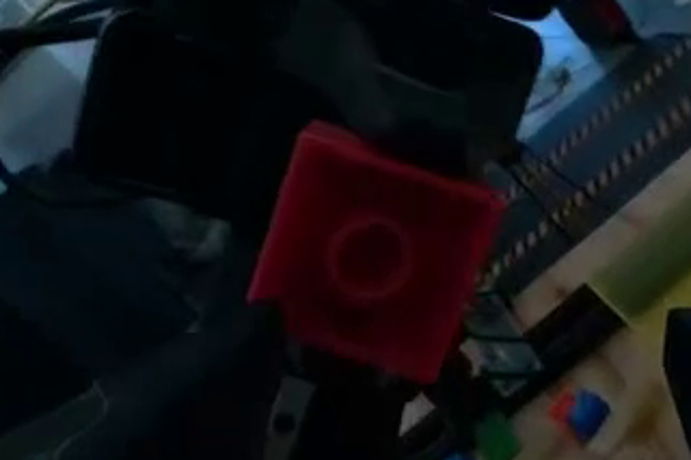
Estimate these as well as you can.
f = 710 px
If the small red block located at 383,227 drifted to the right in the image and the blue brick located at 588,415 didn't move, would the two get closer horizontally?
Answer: Yes
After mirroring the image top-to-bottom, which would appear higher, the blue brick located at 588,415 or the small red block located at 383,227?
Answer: The blue brick
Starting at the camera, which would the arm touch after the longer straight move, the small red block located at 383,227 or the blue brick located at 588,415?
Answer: The blue brick
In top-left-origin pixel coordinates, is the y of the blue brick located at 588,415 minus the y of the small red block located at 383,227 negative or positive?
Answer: Positive
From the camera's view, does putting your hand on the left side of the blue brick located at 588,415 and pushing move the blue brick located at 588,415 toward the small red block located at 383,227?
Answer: No
